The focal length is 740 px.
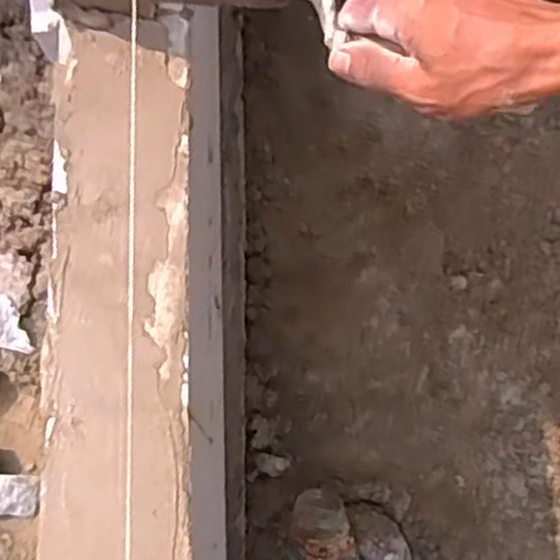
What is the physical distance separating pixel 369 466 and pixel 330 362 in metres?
0.156

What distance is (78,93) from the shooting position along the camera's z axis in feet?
1.855

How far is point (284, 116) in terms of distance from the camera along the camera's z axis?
117.5cm

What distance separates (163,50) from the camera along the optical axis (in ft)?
1.900

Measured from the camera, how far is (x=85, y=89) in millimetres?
566

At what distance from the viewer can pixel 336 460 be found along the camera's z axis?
3.306 ft

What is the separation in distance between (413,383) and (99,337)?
0.653 meters

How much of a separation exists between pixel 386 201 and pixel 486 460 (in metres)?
0.422

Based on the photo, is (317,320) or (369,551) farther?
(317,320)

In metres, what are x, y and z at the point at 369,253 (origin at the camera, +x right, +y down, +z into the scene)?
(0.134, -0.034, 1.127)

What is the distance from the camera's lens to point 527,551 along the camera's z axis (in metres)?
1.041

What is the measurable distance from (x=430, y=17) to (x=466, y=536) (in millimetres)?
772

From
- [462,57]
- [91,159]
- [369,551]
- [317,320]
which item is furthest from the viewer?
[317,320]

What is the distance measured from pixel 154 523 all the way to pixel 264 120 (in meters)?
0.796

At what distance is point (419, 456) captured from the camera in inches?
40.82

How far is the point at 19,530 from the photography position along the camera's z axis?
88.2 centimetres

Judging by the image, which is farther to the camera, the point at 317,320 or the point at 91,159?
the point at 317,320

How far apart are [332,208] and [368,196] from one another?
70mm

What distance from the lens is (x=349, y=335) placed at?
42.14 inches

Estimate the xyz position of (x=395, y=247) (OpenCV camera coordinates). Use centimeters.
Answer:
(17.5, -4.4, 114.9)

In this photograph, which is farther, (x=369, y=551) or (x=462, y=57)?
(x=369, y=551)

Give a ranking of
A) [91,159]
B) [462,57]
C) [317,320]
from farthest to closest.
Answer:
[317,320] > [91,159] > [462,57]

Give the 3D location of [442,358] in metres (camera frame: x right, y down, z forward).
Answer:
(0.241, 0.120, 1.102)
